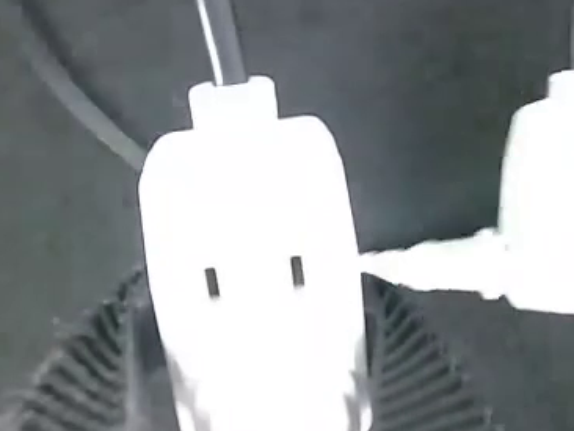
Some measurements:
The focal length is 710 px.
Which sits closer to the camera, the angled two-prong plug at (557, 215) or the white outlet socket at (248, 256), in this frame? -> the white outlet socket
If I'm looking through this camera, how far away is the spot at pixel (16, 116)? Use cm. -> 18.7 cm
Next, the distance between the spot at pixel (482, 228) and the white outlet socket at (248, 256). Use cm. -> 9.7 cm
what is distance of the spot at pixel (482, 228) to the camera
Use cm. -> 19.0 cm
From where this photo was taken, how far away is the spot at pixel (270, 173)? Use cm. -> 11.2 cm
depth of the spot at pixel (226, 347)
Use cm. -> 11.1 cm
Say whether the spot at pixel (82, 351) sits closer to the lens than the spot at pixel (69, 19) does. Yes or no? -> yes
